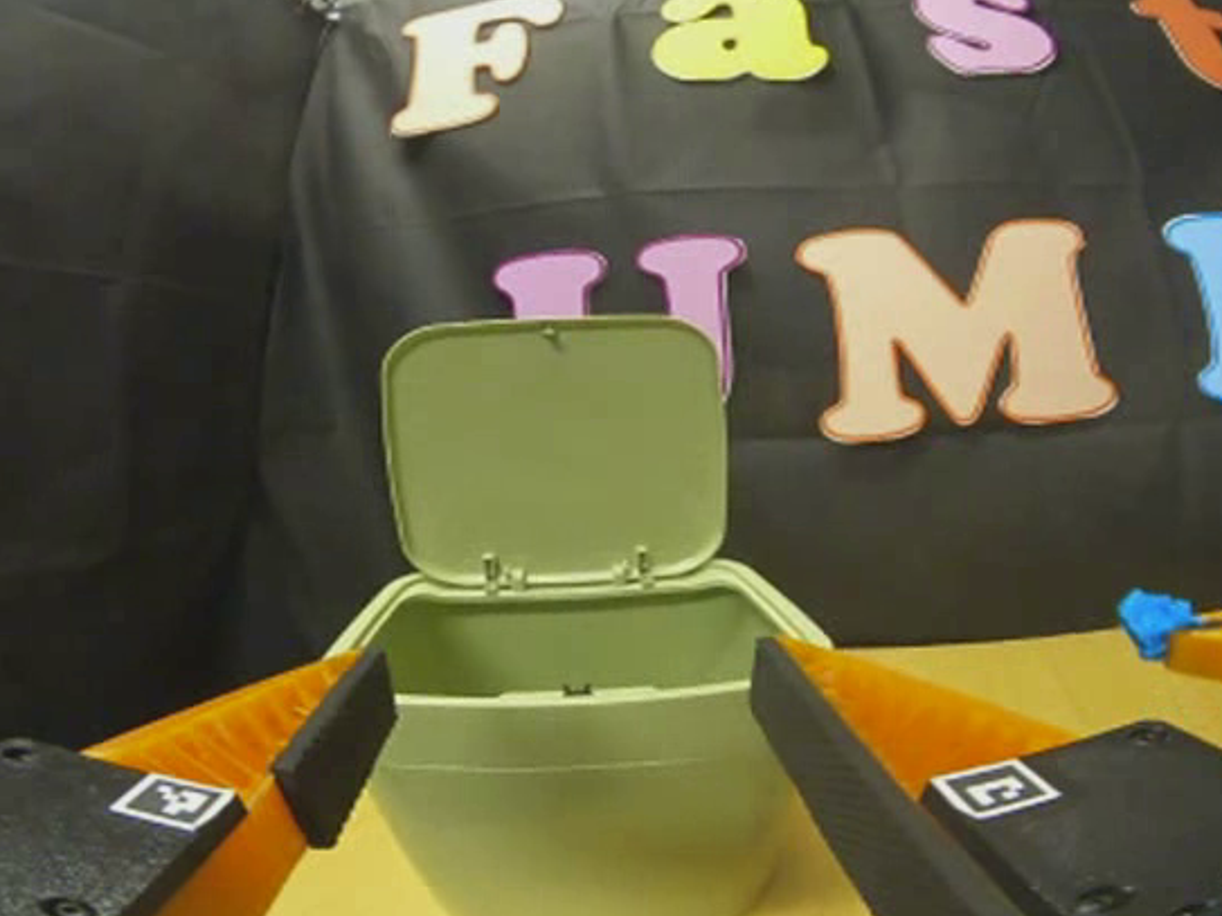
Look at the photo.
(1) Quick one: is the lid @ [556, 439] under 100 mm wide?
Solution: No.
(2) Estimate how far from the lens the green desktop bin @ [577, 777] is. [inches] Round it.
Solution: 9 in or so.
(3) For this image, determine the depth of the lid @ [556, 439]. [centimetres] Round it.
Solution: Close to 40 cm.
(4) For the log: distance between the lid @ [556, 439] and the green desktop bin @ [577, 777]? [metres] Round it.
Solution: 0.22 m
